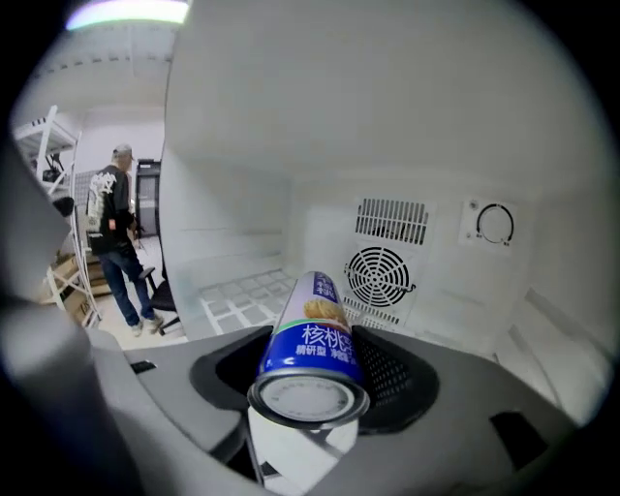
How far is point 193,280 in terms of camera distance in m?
0.17

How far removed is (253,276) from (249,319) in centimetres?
9.7

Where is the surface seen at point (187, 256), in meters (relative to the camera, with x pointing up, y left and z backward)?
(-0.008, 0.162, -0.156)

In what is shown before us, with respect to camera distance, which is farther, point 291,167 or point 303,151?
point 291,167

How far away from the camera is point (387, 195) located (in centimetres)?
16.6

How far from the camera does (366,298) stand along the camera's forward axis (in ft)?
0.62

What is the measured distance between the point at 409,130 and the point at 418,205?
9.5 centimetres

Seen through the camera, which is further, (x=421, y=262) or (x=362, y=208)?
(x=362, y=208)

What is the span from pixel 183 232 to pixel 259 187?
0.13 meters

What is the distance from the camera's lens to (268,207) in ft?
0.76

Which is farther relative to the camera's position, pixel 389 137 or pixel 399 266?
pixel 399 266

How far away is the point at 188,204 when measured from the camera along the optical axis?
144mm

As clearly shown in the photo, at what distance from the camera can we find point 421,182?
0.446ft

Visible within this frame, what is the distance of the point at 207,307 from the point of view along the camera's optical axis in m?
0.15

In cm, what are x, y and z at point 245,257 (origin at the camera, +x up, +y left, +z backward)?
(-1.2, 10.6, -22.1)

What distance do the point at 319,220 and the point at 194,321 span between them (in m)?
0.26

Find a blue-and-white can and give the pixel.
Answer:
[312, 339]

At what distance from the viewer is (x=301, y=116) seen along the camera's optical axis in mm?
84
